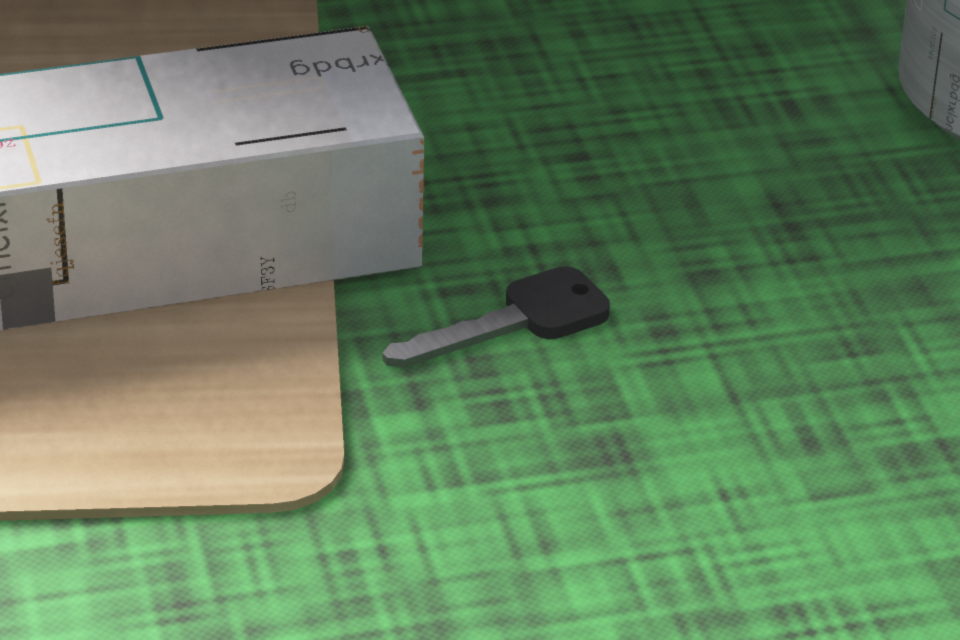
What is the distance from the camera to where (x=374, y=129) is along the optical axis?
639mm

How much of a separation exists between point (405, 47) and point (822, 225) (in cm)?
12.1

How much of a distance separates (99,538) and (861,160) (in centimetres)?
21.7

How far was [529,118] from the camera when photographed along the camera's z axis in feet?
2.34

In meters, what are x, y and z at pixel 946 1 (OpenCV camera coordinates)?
(0.108, -0.073, 0.688)

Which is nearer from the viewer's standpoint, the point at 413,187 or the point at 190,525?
the point at 190,525

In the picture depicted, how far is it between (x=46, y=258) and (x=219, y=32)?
125mm

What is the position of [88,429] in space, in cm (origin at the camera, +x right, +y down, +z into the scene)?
(-8.0, 2.2, 61.2)

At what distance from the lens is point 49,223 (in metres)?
0.62

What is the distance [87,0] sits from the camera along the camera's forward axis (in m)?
0.75

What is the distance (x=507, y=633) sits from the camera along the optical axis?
22.44 inches

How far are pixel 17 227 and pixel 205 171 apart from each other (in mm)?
41

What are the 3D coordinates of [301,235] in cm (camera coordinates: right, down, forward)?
(-3.9, -1.8, 64.5)

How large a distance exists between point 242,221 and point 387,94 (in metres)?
0.04

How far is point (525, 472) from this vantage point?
60.9 cm

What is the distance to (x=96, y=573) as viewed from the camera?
581mm

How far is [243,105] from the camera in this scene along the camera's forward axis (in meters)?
0.65

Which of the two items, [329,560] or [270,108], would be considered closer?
[329,560]

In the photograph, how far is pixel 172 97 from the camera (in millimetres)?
647

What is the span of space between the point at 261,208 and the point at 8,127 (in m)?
0.06
